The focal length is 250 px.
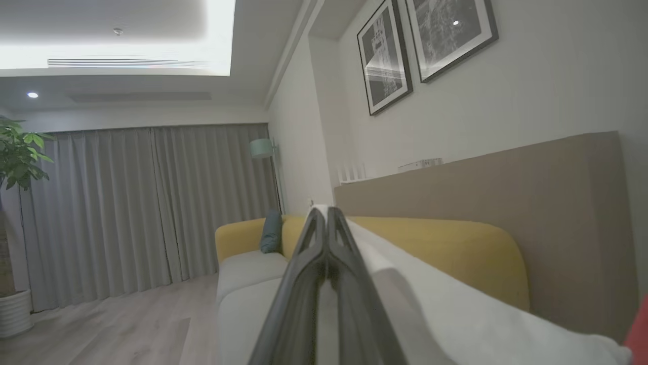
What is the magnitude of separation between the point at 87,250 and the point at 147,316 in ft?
5.018

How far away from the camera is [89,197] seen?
9.656 ft

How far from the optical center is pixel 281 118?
3.148 meters

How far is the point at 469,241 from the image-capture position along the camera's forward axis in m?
0.682

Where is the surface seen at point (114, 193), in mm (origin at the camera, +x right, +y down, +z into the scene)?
(-2646, -1, 3047)

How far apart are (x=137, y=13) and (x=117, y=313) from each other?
2.770 meters

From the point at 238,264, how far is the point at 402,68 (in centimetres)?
192.1

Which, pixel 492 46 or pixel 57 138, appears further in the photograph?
pixel 57 138

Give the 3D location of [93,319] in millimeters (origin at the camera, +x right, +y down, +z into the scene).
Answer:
(-2188, 1198, 2229)

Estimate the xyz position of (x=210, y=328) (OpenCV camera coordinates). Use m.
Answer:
(-0.825, 0.984, 1.777)

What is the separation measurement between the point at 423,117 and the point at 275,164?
2.642m

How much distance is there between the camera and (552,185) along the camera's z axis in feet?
2.191

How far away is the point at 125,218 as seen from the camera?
10.076 ft

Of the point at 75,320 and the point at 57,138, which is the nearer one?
the point at 75,320

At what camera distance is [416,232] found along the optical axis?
2.723 ft

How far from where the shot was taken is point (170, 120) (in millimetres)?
3346

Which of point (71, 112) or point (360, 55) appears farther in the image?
point (71, 112)

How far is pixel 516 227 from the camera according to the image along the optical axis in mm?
770

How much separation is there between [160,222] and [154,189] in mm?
443

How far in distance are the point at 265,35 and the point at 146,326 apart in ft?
9.058

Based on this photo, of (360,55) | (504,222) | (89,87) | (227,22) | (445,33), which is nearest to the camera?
(504,222)

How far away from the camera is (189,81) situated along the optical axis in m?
2.937

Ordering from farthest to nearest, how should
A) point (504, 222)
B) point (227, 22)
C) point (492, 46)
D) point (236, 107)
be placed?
1. point (236, 107)
2. point (227, 22)
3. point (492, 46)
4. point (504, 222)
